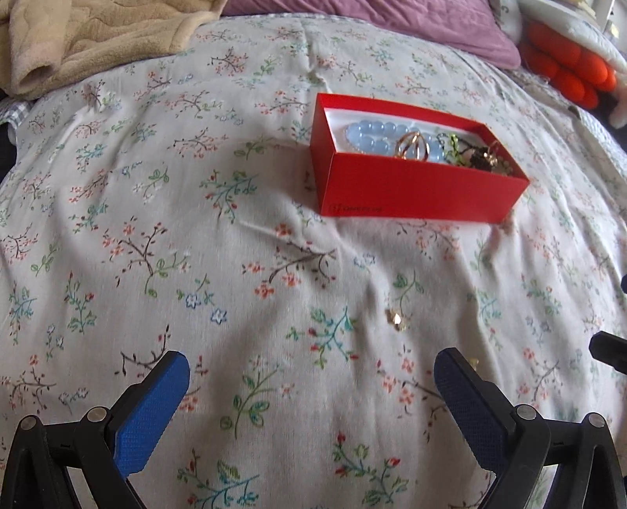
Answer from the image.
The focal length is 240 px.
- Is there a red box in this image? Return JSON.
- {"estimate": true}
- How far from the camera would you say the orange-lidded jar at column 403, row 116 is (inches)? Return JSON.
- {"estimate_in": null}
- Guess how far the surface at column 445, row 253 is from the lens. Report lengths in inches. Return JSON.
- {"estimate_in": 7.9}
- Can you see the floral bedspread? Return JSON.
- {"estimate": true}
